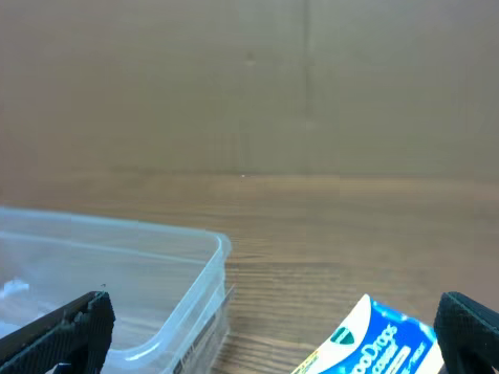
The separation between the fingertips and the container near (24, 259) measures 42 centimeters.
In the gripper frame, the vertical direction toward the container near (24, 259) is down.
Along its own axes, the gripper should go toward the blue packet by 9 centimeters to the right and 15 centimeters down.
